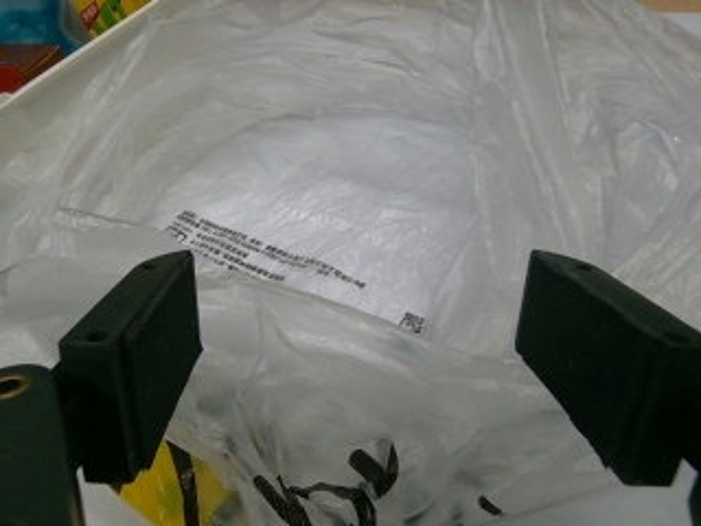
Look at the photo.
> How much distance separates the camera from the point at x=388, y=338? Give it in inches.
In camera coordinates, the point at x=388, y=338 has a depth of 4.7 inches.
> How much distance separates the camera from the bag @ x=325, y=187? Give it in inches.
In camera coordinates, the bag @ x=325, y=187 has a depth of 10.7 inches.
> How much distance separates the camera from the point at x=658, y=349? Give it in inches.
In camera coordinates, the point at x=658, y=349 has a depth of 2.7 inches.
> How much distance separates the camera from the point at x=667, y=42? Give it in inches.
In camera coordinates, the point at x=667, y=42 has a depth of 6.3 inches.
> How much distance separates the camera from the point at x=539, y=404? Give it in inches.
In camera coordinates, the point at x=539, y=404 has a depth of 4.7 inches.
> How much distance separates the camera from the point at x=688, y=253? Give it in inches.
In camera coordinates, the point at x=688, y=253 has a depth of 5.2 inches.
